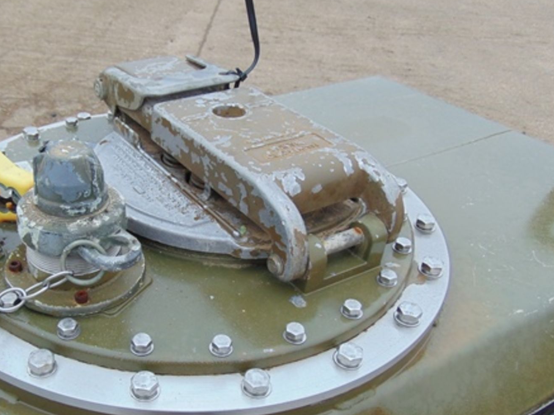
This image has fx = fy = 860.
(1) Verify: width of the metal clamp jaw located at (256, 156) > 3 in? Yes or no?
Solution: Yes
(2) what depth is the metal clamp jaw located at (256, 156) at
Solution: 789 mm
